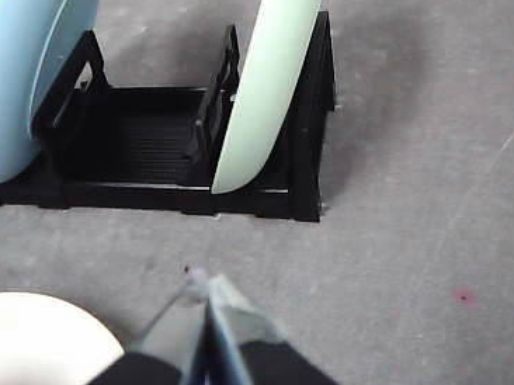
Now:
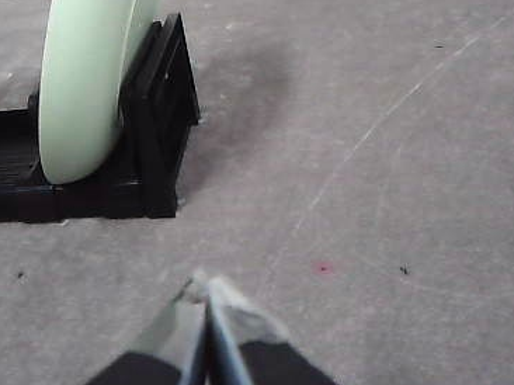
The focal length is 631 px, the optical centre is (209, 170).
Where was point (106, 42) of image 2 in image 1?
[281, 100]
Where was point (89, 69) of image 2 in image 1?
[265, 125]
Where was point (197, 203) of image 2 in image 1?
[339, 208]
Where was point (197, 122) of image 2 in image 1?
[333, 109]
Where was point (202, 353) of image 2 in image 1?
on the gripper
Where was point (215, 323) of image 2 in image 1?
on the gripper
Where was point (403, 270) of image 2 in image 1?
out of view
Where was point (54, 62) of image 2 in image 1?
[237, 124]
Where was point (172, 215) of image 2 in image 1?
[316, 220]
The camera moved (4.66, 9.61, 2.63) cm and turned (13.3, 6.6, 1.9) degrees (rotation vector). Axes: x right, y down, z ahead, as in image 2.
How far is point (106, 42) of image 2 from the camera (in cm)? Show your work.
In image 1: (281, 100)
Lens distortion: small
Corrected for the turn = (281, 100) rotated by (-13.3, -6.6, -1.9) degrees = (208, 246)
Shift in y = 246 - 42 = 204 px
Pixels from centre = 246 - 170 = 76 px
Depth = (focal length * move down - pixels from centre * move ahead) / shift = (631 * 9.61 - 76 * 2.63) / 204 = (6063.91 - 199.88) / 204 = 5864.03 / 204 = 28.7 cm
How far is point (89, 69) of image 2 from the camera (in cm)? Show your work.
In image 1: (265, 125)
Lens distortion: small
Corrected for the turn = (265, 125) rotated by (-13.3, -6.6, -1.9) degrees = (193, 272)
Shift in y = 272 - 69 = 203 px
Pixels from centre = 272 - 170 = 102 px
Depth = (focal length * move down - pixels from centre * move ahead) / shift = (631 * 9.61 - 102 * 2.63) / 203 = (6063.91 - 268.26) / 203 = 5795.65 / 203 = 28.5 cm
